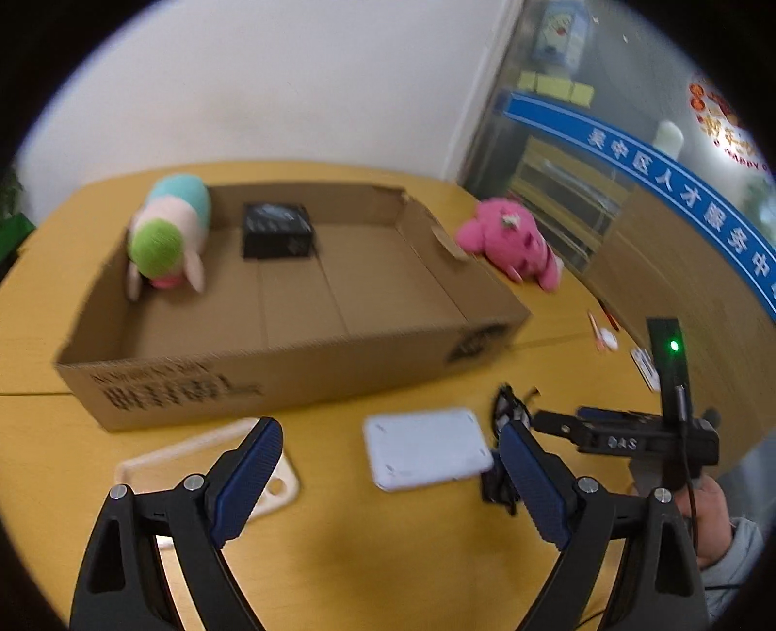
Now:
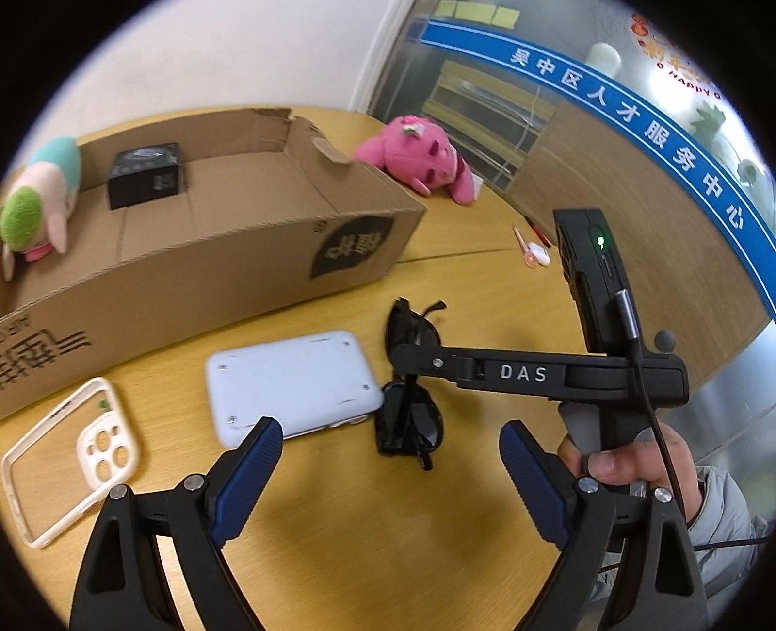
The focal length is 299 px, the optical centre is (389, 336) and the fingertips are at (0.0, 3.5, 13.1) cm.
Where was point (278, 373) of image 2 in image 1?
[422, 437]
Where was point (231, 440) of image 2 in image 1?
[388, 483]
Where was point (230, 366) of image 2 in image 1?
[385, 429]
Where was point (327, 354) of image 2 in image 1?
[456, 426]
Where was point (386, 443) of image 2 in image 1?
[490, 494]
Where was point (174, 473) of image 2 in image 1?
[326, 505]
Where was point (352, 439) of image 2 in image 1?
[465, 489]
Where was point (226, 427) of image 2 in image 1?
[384, 474]
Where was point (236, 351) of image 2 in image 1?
[387, 417]
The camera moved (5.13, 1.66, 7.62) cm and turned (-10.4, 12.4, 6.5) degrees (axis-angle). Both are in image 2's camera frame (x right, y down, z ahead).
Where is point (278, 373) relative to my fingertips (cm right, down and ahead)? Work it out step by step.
Match in image 1: (422, 437)
Lens distortion: too large to triangulate
Estimated depth ≈ 17.8 cm
Right of the camera ≈ -7.0 cm
Down from the camera ≈ 2.3 cm
Offset = (right, down, depth) − fingertips = (-7.0, 2.3, 17.8) − (0.0, 3.5, 13.1) = (-7.0, -1.2, 4.7) cm
Would the fingertips close on that exact spot? no
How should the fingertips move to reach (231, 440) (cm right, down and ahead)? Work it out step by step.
Match in image 1: (388, 483)
Lens distortion: too large to triangulate
Estimated depth ≈ 14.4 cm
Right of the camera ≈ -8.9 cm
Down from the camera ≈ 5.9 cm
Offset = (right, down, depth) − fingertips = (-8.9, 5.9, 14.4) − (0.0, 3.5, 13.1) = (-8.9, 2.4, 1.3) cm
Would the fingertips close on that exact spot? no
